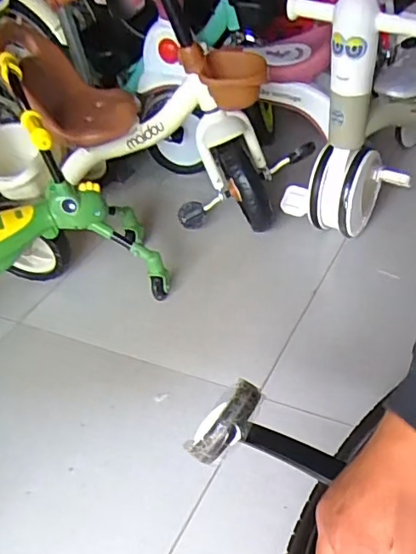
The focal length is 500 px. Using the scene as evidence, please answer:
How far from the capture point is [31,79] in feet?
3.721

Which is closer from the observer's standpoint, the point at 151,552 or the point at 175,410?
the point at 151,552

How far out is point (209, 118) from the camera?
3.886 feet

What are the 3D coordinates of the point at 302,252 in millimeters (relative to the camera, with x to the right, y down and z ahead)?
(241, -51, 1277)

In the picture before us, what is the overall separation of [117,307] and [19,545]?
20.67 inches

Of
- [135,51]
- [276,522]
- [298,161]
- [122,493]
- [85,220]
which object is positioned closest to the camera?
[276,522]

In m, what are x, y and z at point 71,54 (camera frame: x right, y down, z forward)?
(-0.329, -0.539, 1.534)

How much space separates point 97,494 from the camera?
2.804ft

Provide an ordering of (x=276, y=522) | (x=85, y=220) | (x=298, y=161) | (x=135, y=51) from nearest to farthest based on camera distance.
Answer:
1. (x=276, y=522)
2. (x=85, y=220)
3. (x=298, y=161)
4. (x=135, y=51)

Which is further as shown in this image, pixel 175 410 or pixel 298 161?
pixel 298 161

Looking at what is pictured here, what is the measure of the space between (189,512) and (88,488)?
0.196 m

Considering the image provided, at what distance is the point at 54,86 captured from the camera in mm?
1221

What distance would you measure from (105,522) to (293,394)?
1.316 ft

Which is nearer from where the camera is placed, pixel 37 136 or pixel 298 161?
pixel 37 136

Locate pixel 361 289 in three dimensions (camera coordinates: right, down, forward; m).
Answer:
(0.349, 0.032, 1.116)

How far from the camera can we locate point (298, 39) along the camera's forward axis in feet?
4.662

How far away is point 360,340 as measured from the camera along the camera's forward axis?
40.36 inches

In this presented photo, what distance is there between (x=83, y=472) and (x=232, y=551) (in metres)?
0.312

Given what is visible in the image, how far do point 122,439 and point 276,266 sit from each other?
57.3cm

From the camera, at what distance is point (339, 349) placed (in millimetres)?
1009

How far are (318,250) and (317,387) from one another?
43.6 cm

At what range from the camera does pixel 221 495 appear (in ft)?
2.578

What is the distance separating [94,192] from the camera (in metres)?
1.132
